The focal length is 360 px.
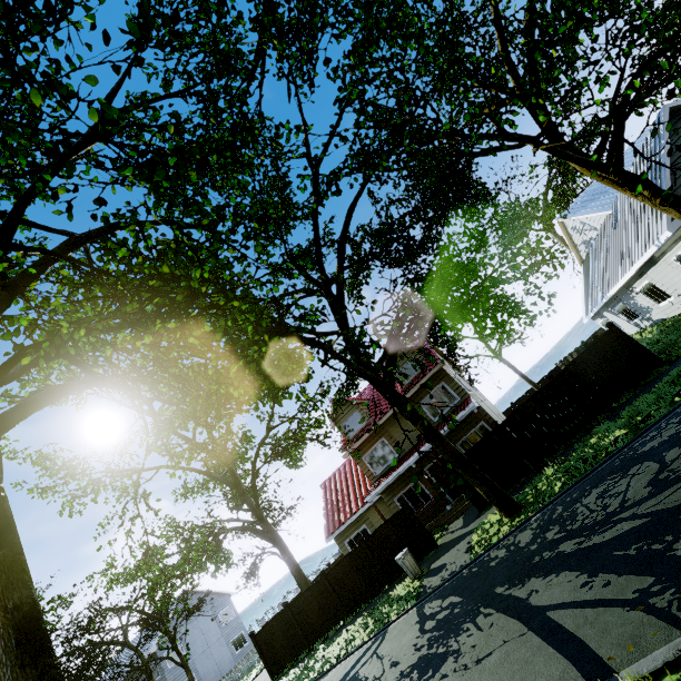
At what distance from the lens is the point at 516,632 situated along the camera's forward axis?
5.67 meters

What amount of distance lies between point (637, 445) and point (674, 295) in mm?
12586

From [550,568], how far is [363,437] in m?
15.5

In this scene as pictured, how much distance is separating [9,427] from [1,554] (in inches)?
107

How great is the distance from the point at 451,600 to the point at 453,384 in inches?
498

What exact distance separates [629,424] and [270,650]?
1945cm

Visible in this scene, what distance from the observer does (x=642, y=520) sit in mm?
5768

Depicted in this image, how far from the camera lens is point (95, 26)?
369 centimetres

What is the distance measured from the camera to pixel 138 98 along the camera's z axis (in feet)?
15.7

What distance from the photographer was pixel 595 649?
4201mm

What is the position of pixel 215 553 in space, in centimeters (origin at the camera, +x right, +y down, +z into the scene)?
(-666, 1135, 1872)

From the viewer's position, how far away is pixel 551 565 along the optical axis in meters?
6.70

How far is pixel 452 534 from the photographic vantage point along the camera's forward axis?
1502cm

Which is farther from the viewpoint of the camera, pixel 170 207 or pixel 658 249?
pixel 658 249

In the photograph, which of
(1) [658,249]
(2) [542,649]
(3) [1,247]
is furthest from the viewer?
(1) [658,249]

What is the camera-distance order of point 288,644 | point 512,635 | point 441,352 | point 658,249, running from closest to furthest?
point 512,635 → point 658,249 → point 288,644 → point 441,352

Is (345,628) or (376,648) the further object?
(345,628)

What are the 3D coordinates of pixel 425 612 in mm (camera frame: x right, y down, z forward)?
(2322, 7456, 9695)

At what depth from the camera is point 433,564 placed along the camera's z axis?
13.2 meters

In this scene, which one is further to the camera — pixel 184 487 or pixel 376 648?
pixel 184 487

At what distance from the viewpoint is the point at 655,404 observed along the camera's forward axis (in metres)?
10.1

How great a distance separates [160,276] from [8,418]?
439 centimetres

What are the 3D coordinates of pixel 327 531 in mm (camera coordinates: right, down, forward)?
(-858, 12591, 23295)
